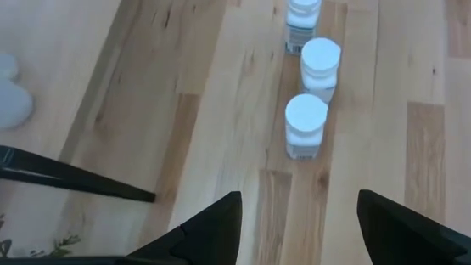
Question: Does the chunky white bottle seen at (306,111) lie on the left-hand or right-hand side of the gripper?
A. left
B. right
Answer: B

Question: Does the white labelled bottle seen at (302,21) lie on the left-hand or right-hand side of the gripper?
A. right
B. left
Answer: A

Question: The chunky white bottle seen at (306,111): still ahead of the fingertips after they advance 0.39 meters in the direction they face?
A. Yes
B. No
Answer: B

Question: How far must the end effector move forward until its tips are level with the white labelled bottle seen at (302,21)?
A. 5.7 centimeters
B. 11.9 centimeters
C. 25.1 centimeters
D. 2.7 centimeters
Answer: C

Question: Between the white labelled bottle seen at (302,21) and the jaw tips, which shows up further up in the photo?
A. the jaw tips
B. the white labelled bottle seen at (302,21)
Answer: B

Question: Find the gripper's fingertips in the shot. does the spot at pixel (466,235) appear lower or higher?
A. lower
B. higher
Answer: A

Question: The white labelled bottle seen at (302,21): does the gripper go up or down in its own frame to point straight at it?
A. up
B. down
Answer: A

